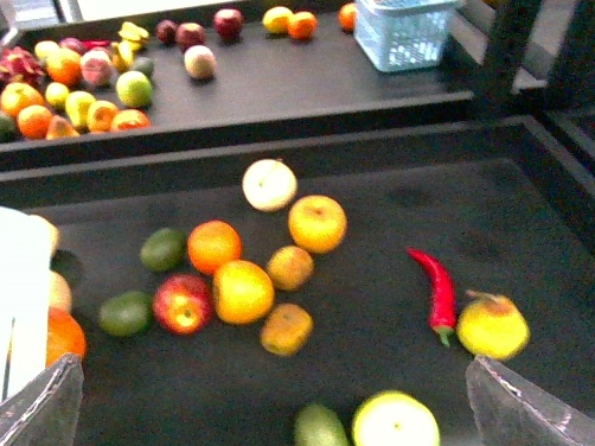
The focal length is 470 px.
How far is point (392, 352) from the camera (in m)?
0.594
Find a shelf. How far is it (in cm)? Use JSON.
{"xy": [564, 249], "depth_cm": 68.8}
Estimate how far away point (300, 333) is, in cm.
59.2
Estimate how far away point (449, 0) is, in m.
1.081
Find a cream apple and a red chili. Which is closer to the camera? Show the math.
Cream apple: pixel (268, 184), depth ≈ 78.3 cm
Red chili: pixel (441, 293), depth ≈ 62.3 cm
Compare the depths: 62.3 < 78.3
Closer to the camera: red chili
